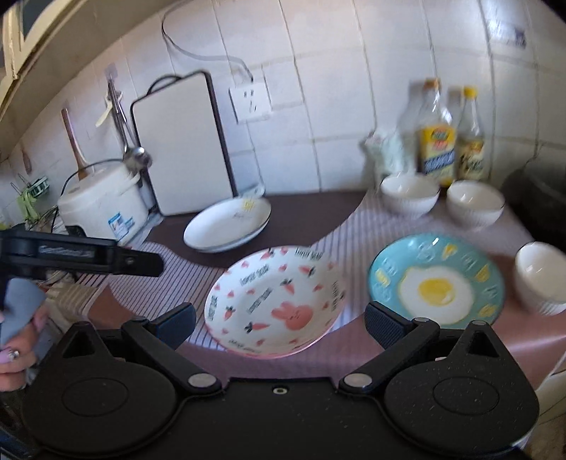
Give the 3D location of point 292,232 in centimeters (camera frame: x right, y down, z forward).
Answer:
(2.4, -2.6, 51.9)

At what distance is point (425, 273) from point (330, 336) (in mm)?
172

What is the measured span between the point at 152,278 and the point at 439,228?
0.580 meters

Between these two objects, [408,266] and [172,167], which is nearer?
[408,266]

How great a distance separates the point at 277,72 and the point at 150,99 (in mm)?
348

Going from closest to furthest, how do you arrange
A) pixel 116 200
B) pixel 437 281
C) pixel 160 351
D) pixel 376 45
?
pixel 160 351 < pixel 437 281 < pixel 376 45 < pixel 116 200

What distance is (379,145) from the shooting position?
515 mm

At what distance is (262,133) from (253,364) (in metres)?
0.505

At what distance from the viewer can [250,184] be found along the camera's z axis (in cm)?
68.5

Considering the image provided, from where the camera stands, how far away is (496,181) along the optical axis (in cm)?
48.5

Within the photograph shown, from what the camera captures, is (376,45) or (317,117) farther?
(317,117)

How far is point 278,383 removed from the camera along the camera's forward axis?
58mm

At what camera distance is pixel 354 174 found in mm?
600

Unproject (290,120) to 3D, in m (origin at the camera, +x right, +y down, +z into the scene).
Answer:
(0.024, -0.287, 0.556)

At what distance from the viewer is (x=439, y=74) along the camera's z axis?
39.3 centimetres

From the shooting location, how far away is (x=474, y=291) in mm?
288

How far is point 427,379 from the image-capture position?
0.052 m

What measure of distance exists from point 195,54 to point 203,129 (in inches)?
7.81

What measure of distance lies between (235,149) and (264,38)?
292 millimetres

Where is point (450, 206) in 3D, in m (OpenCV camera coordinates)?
(0.314, -0.071, 0.405)

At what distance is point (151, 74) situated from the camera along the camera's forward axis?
524 mm

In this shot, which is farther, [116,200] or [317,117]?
[116,200]

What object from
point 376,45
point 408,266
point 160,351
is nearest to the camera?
point 160,351
